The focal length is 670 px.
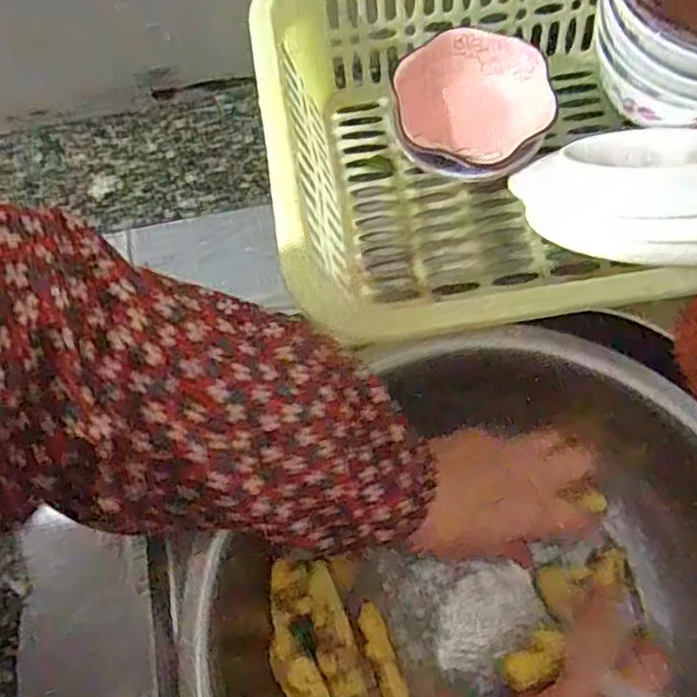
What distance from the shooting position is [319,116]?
451 mm

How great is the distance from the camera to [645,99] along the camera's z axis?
1.295 feet

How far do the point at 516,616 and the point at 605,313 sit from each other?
0.702ft

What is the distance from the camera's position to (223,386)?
0.267 metres

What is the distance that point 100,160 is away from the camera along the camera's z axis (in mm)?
468

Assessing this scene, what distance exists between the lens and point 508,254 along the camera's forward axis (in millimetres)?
426

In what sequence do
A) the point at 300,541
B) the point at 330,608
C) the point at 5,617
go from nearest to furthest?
the point at 300,541
the point at 5,617
the point at 330,608

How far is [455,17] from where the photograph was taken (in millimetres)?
441

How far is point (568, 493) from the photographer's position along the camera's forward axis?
394mm

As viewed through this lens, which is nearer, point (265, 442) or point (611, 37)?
point (265, 442)

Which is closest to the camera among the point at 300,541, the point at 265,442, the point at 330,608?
the point at 265,442

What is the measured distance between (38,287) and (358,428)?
0.519 ft

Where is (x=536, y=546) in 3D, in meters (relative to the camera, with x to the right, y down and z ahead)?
(0.131, 0.138, 0.468)

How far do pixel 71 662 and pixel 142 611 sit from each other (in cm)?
4.3

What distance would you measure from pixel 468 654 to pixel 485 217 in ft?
0.958

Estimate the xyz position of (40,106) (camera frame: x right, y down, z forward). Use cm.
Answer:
(-23.1, -18.2, 50.3)

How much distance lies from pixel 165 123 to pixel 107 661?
1.153 ft

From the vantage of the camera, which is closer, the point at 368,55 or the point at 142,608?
the point at 142,608

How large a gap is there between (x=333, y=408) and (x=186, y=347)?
75mm

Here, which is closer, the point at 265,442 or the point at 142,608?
the point at 265,442

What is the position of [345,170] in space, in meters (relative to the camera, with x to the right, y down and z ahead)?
(-0.002, -0.121, 0.454)

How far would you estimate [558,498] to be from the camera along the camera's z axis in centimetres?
39.1

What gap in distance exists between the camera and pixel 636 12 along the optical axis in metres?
0.365
